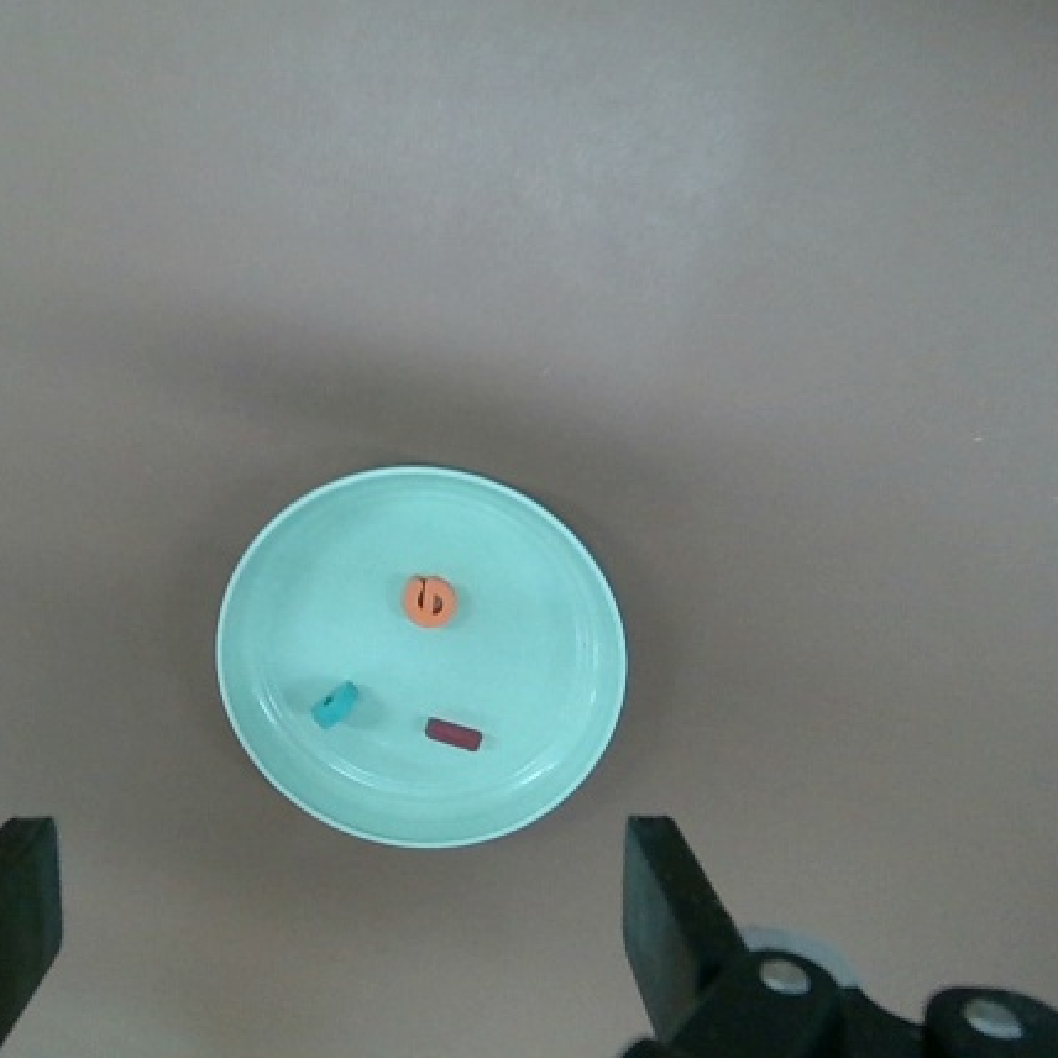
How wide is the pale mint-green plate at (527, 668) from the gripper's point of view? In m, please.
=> 0.194
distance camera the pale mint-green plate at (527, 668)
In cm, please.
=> 47.2
